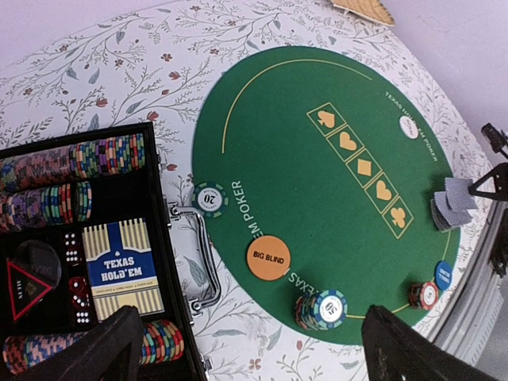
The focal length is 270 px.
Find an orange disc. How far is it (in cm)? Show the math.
Position in the image: (268, 255)
Opposite edges: (268, 236), (268, 280)
Apparent span = 280 - 236 = 44 px
Actual span: about 4.8 cm
Depth = focal length * actual span / apparent span = 270 * 4.8 / 44 = 29.5 cm
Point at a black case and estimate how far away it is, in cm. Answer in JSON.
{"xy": [131, 194], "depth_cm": 25.5}
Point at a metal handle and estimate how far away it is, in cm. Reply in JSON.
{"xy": [177, 212], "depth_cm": 25.8}
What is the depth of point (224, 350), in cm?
24.2
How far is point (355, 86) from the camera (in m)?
0.432
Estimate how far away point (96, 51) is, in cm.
32.3
